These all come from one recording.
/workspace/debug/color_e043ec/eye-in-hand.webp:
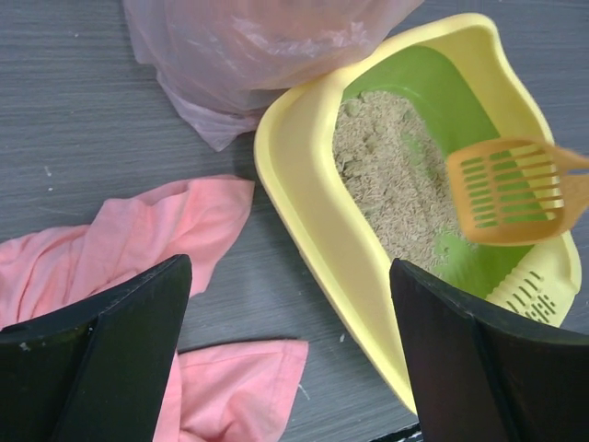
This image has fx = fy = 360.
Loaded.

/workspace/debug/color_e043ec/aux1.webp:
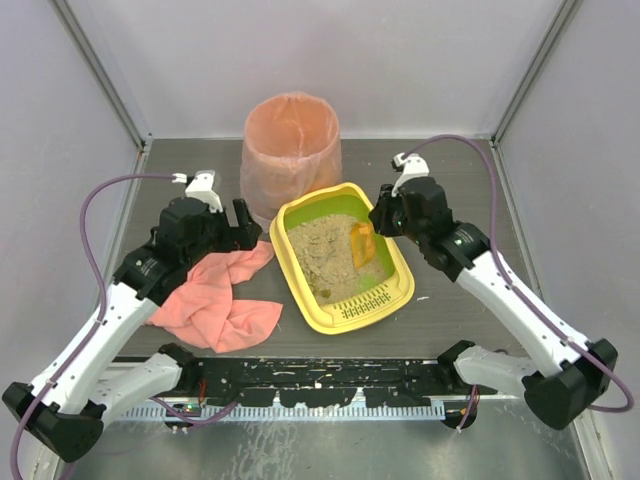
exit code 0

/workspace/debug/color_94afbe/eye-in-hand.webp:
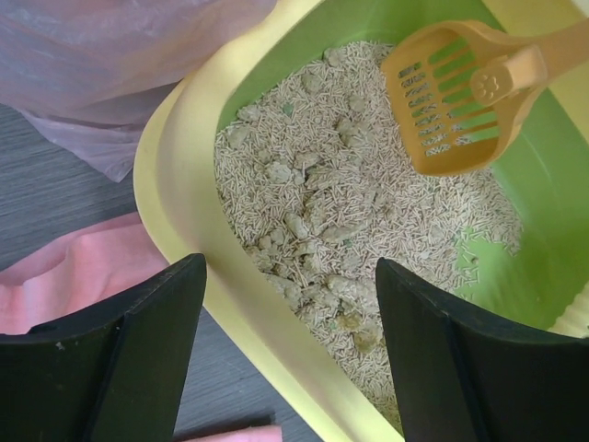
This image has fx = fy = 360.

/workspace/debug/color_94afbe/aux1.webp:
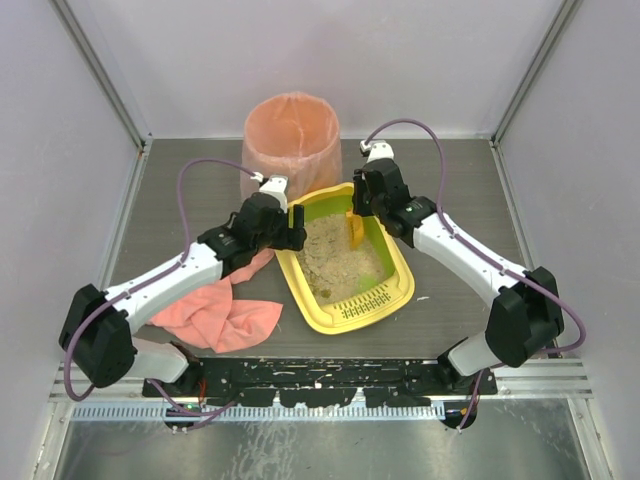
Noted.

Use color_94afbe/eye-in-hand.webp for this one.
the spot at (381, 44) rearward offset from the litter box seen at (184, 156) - 0.168 m
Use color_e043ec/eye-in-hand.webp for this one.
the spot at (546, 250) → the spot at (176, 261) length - 0.420 m
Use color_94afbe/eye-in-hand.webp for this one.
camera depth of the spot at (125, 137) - 0.245 m
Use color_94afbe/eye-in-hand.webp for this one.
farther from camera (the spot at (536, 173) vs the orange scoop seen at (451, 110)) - the spot at (536, 173)
